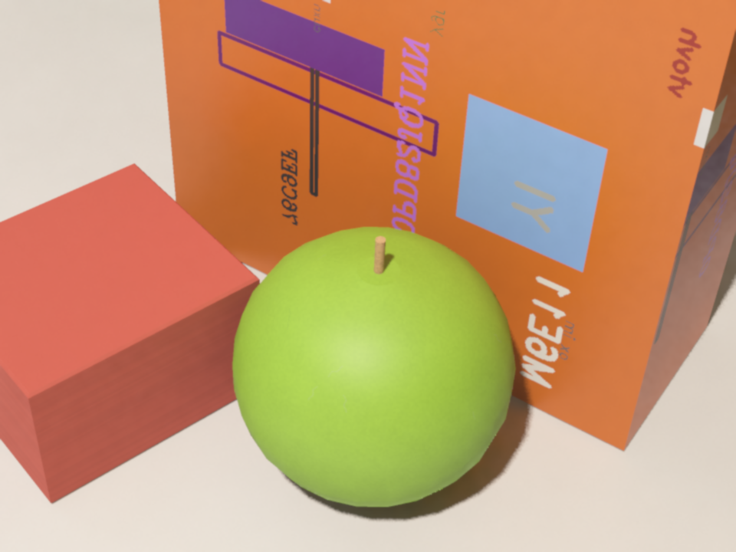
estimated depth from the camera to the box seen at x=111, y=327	338 mm
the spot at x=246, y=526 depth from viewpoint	347 mm
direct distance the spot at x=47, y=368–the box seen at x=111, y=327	20 mm
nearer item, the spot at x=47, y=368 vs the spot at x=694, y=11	the spot at x=694, y=11
